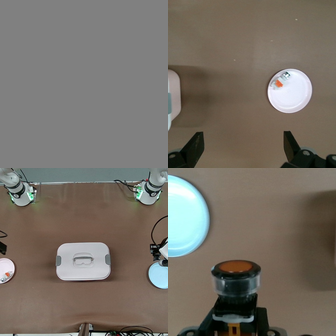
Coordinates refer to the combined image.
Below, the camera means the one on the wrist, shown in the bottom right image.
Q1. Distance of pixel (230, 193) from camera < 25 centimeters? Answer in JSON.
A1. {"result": false}

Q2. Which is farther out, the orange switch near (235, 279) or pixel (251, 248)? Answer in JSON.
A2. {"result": "pixel (251, 248)"}

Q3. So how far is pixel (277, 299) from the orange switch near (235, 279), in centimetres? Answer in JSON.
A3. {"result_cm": 42.6}

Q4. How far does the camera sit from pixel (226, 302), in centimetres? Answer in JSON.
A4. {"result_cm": 13.0}

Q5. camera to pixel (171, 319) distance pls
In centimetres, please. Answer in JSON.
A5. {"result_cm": 53.4}

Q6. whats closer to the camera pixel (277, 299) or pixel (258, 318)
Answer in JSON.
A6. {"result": "pixel (258, 318)"}

